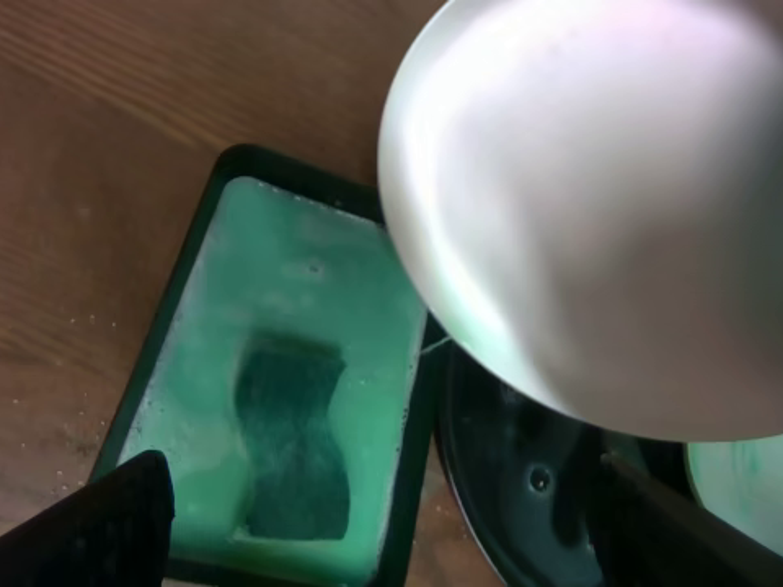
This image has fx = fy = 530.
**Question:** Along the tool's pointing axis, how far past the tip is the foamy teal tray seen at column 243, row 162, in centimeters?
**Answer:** 30

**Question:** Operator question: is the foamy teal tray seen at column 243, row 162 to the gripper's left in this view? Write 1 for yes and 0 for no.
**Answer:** 1

